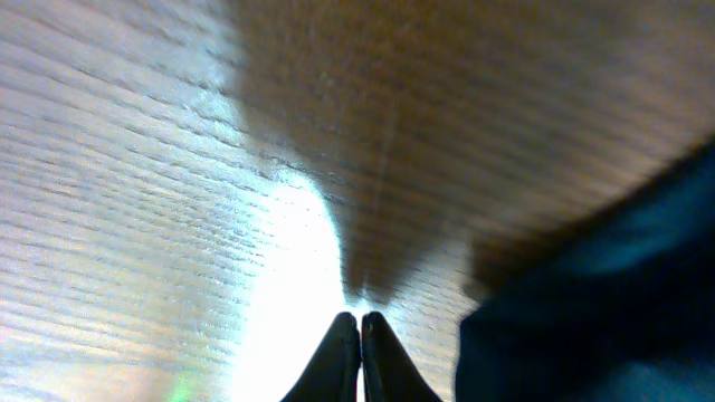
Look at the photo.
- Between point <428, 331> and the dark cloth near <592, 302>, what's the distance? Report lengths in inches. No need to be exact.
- approx 2 in
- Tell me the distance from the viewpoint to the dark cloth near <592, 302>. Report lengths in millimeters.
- Somewhere near 96 mm.
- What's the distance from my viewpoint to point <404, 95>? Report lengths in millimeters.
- About 64 mm from the camera.
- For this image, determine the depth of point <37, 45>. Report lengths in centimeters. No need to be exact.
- About 6 cm from the camera.
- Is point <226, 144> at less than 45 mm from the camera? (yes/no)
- No
